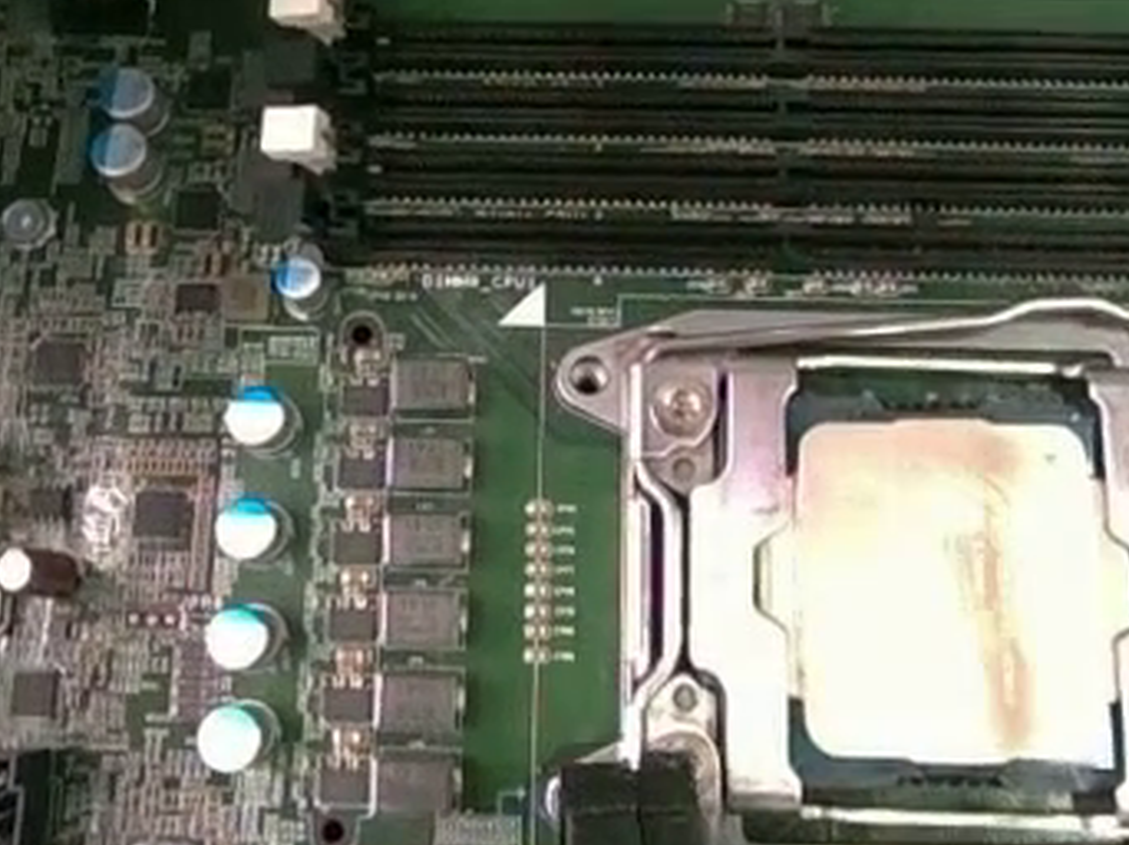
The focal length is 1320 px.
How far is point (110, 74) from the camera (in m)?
0.187
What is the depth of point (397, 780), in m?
0.165
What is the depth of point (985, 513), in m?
0.170
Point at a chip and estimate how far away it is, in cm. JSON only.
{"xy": [434, 384], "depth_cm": 17.6}
